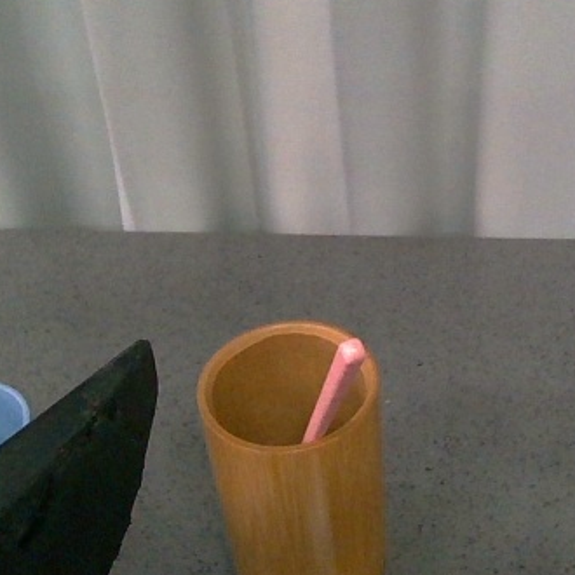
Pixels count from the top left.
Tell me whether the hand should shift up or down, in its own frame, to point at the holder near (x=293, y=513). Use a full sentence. In the tool frame, pointing straight at the holder near (x=293, y=513) requires the gripper to move down.
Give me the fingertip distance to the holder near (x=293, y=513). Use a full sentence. The gap between the jaw tips and the holder is about 21.8 cm.
